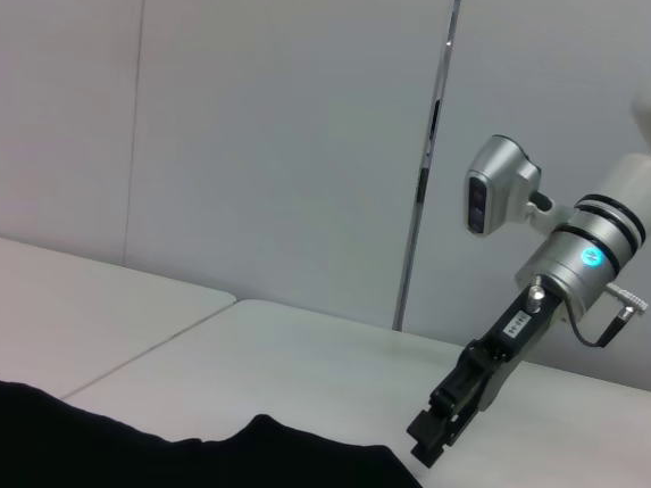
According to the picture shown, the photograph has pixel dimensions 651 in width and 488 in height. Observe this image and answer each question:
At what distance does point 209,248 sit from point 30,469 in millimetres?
476

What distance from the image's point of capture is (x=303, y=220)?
0.859m

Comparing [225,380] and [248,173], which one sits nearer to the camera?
[225,380]

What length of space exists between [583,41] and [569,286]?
37.5cm

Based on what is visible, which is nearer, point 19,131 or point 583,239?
point 583,239

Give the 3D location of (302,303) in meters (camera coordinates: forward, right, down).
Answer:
(0.875, -0.029, 0.075)

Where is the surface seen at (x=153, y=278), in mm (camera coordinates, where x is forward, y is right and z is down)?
(900, -223, 44)

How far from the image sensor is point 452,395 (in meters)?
0.468

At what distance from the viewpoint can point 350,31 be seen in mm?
804

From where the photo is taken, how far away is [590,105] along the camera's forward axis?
2.482ft

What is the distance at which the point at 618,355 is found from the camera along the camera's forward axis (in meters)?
0.796

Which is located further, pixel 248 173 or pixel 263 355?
pixel 248 173

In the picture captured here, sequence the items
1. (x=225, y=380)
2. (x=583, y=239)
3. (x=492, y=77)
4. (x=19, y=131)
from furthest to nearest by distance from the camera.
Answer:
1. (x=19, y=131)
2. (x=492, y=77)
3. (x=225, y=380)
4. (x=583, y=239)

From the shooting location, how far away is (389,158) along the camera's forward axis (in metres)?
0.819

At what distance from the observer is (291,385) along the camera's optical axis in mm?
638

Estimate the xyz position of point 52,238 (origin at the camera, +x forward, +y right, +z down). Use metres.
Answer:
(0.957, -0.375, -0.008)

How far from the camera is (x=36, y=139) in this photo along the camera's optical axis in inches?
36.76

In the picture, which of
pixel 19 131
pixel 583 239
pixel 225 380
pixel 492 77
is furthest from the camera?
pixel 19 131

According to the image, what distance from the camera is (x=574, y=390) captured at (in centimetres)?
73.3

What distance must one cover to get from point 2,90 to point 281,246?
0.431 m

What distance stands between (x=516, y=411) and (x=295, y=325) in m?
0.267

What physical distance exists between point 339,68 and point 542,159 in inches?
10.00

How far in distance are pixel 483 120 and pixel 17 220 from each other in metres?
0.640
